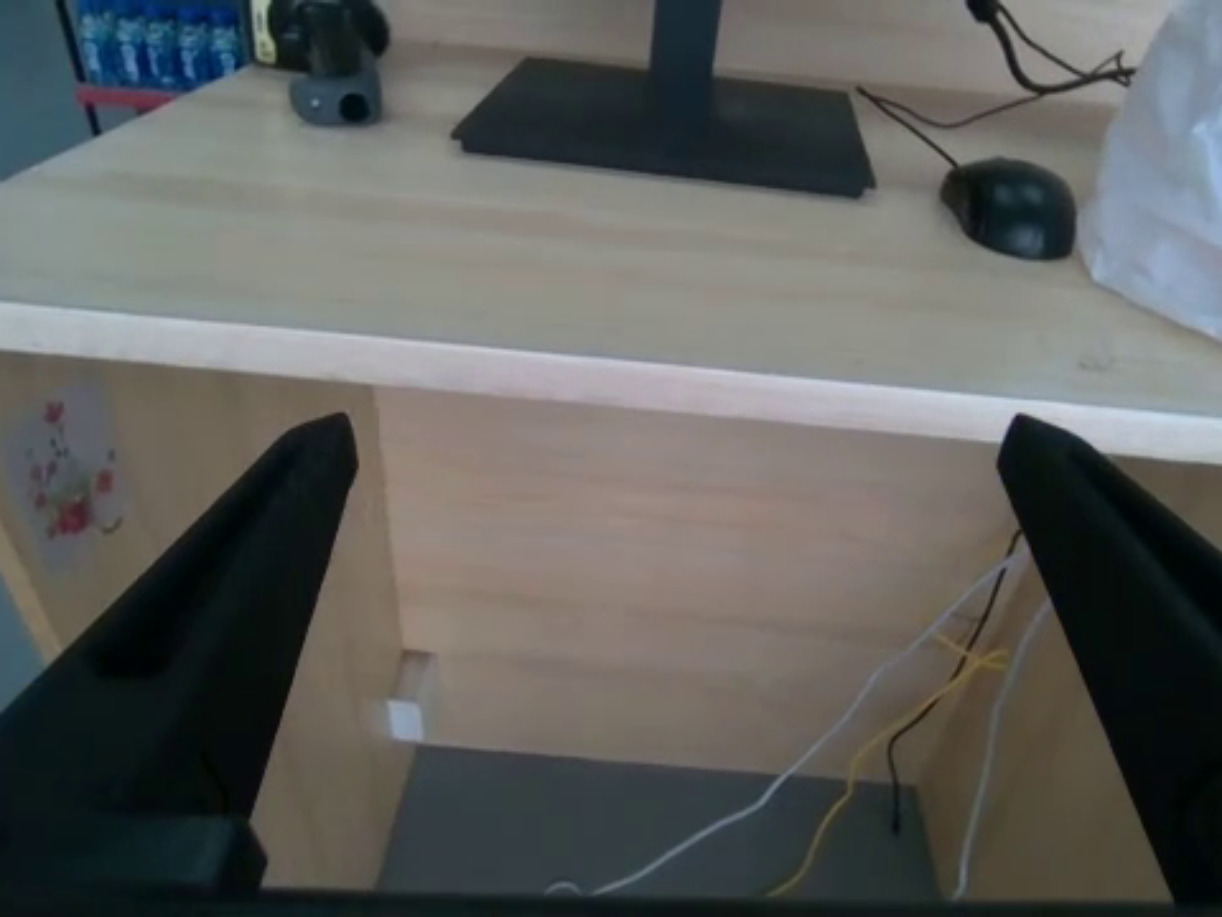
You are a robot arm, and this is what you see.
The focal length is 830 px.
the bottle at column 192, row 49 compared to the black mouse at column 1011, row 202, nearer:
the black mouse
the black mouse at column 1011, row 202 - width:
6.6 cm
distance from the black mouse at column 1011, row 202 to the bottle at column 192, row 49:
126.8 cm
